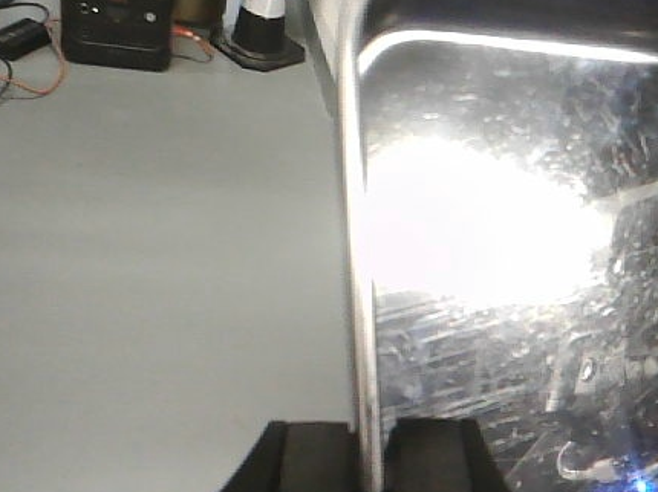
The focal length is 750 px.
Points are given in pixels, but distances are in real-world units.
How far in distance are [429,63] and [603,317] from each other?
0.225 ft

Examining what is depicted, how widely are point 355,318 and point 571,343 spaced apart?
0.207 ft

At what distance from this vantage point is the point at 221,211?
1.911 metres

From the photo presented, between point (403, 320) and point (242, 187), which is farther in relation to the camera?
point (242, 187)

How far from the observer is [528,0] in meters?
0.182

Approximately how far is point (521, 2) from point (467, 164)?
0.160 feet

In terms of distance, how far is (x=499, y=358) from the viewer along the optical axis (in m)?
0.175

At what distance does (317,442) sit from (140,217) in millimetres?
1717

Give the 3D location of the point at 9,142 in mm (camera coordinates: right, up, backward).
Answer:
(-828, 269, -2023)

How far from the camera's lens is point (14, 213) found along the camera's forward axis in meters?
1.745

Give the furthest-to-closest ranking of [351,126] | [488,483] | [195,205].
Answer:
[195,205]
[351,126]
[488,483]

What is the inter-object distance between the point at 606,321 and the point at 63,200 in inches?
73.66

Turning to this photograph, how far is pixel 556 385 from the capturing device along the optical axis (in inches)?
6.83

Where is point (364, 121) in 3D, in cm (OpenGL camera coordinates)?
(0.8, 2.7, -16.4)

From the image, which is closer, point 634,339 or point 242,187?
point 634,339

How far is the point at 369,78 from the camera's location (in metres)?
0.173

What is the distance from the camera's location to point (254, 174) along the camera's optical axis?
84.92 inches

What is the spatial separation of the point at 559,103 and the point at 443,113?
29mm

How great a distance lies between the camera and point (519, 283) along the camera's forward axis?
17.0 cm

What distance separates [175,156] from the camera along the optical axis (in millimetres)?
2082

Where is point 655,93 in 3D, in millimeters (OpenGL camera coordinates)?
(81, 38, -187)

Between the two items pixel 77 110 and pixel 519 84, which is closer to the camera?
pixel 519 84

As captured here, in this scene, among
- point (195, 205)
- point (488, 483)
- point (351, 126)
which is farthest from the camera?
point (195, 205)
